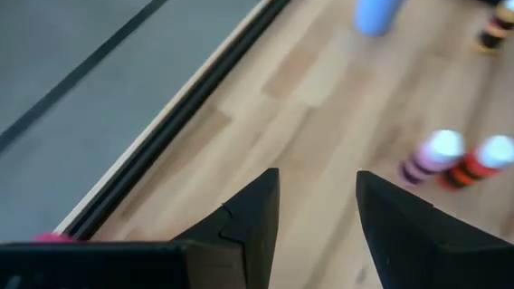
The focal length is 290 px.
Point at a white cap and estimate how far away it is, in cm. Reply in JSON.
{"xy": [499, 149], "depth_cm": 26.6}
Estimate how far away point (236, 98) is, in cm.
40.2
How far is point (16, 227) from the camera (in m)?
1.125
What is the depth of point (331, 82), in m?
0.414
